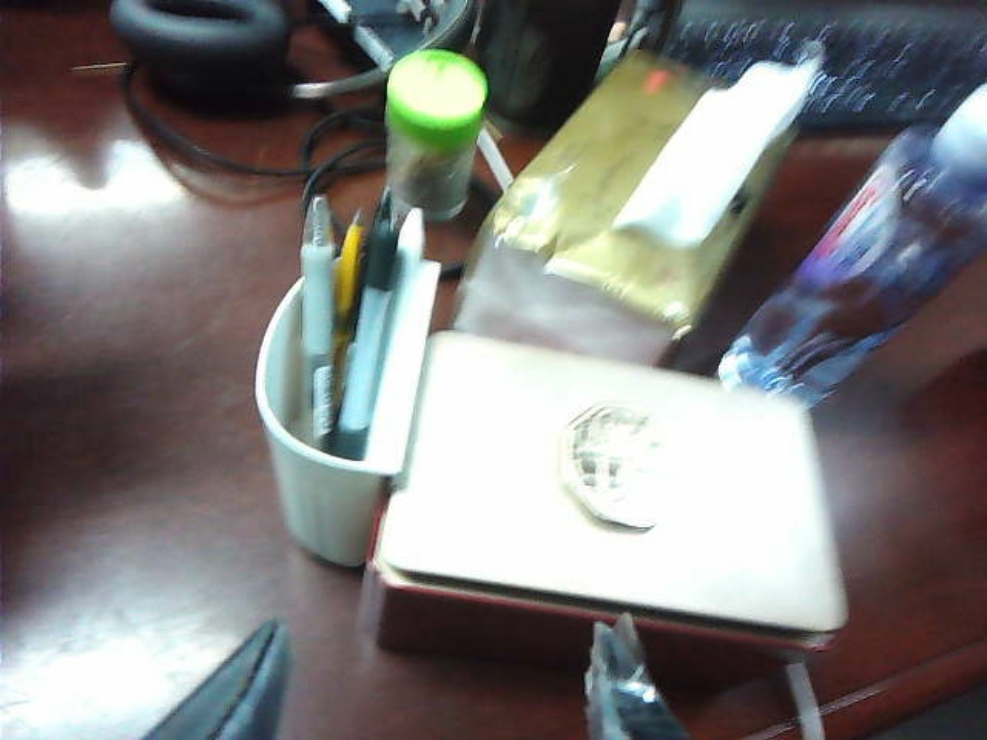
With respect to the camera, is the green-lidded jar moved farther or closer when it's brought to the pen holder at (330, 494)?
Closer
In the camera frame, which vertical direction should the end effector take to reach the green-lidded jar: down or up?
Up
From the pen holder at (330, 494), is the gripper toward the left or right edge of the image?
Right
